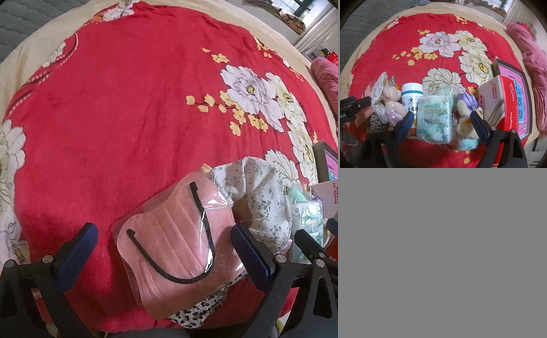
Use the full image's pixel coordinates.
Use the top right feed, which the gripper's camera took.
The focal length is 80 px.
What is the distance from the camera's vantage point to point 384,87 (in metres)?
0.105

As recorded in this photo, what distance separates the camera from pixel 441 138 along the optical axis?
9.6 centimetres

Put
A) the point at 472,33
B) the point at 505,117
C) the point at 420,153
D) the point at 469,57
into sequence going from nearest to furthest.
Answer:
the point at 505,117, the point at 420,153, the point at 469,57, the point at 472,33

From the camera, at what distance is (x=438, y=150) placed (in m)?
0.136

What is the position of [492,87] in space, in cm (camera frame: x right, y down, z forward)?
(10.0, -0.5, 13.6)

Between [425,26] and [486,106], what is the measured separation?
1.378ft

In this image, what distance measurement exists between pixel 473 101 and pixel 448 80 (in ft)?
0.282

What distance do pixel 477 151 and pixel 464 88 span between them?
161 millimetres

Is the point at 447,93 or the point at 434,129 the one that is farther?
the point at 447,93

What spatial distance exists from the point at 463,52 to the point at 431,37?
14.8 centimetres

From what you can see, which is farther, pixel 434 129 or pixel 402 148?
pixel 402 148

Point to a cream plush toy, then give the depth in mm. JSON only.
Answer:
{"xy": [465, 122], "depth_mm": 115}

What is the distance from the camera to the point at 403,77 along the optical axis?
19.1 cm

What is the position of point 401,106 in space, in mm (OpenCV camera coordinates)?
(-70, 27, 120)

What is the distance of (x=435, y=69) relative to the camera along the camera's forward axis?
0.687 feet

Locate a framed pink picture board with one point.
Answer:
[522,89]

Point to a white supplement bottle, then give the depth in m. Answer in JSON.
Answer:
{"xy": [412, 95], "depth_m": 0.140}

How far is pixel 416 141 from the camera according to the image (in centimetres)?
14.0

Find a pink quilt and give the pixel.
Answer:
(531, 54)

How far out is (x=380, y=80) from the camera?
10.9cm

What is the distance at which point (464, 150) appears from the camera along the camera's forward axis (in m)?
0.127

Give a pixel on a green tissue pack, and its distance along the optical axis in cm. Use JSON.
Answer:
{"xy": [434, 116], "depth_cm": 11.0}

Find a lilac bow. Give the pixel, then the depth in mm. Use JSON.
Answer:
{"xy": [393, 116], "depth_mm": 108}
